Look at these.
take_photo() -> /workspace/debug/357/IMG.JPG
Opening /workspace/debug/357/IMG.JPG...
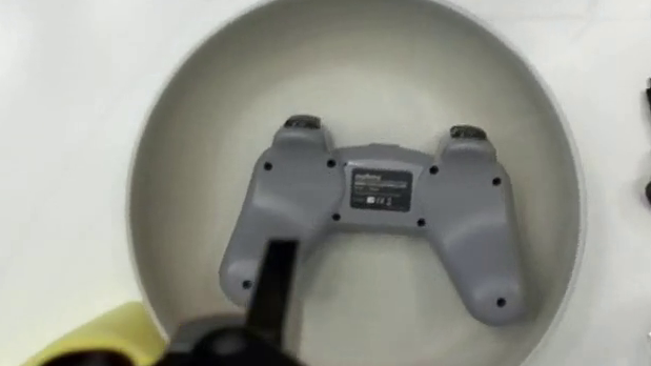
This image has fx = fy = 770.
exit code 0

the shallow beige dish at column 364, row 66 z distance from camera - 407 millimeters
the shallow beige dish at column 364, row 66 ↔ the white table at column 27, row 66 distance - 185 millimeters
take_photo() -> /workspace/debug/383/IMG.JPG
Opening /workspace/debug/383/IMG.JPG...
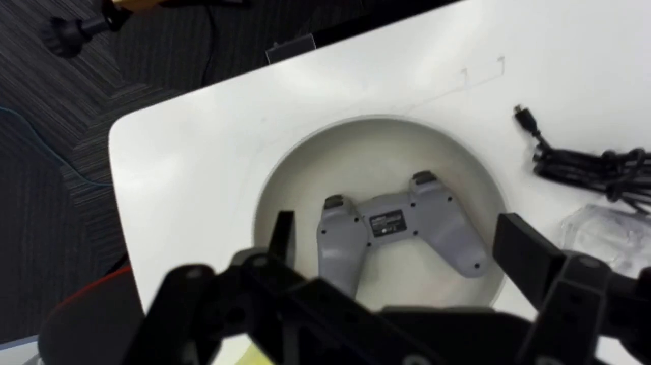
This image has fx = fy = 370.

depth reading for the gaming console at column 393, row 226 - 330 millimeters
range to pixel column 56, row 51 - 321 millimeters
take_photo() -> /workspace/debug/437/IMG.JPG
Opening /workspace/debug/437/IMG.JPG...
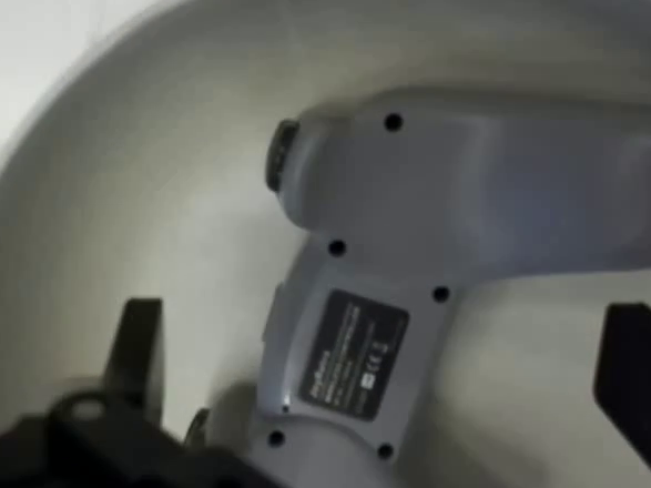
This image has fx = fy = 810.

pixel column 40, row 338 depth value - 216 millimeters
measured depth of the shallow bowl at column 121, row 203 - 217 millimeters
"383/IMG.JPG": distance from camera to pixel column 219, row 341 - 113 millimeters
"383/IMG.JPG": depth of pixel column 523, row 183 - 351 millimeters
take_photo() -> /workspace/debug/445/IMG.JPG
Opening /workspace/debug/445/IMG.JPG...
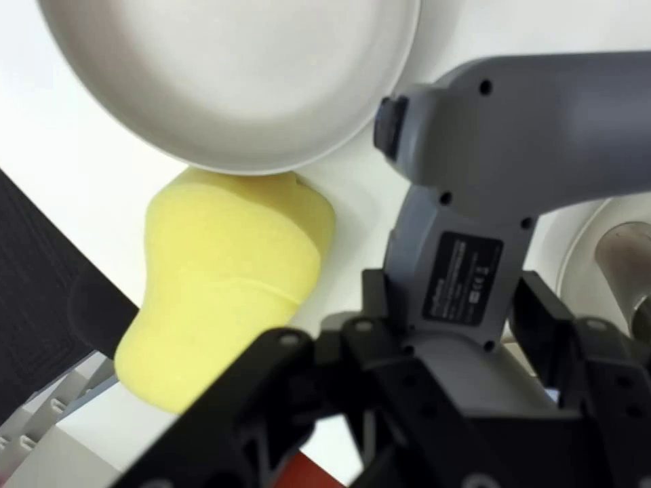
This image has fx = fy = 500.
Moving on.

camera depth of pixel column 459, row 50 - 317 millimeters
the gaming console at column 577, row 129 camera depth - 129 millimeters
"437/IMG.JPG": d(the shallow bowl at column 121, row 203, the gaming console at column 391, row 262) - 76 millimeters
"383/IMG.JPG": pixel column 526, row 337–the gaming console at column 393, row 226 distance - 254 millimeters
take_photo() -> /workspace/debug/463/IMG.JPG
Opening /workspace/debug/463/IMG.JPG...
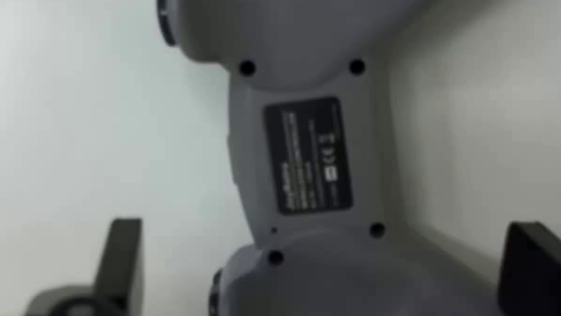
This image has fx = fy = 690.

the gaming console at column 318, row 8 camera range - 168 millimeters
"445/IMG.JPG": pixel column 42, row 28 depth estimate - 361 millimeters
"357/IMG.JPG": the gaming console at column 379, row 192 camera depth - 382 millimeters
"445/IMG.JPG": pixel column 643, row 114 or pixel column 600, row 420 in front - pixel column 600, row 420
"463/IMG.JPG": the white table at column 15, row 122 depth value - 226 millimeters
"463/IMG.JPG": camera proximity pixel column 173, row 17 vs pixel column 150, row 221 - pixel column 173, row 17
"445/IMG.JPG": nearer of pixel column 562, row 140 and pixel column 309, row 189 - pixel column 562, row 140
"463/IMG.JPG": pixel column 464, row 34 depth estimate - 197 millimeters
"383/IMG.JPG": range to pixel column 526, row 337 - 77 millimeters
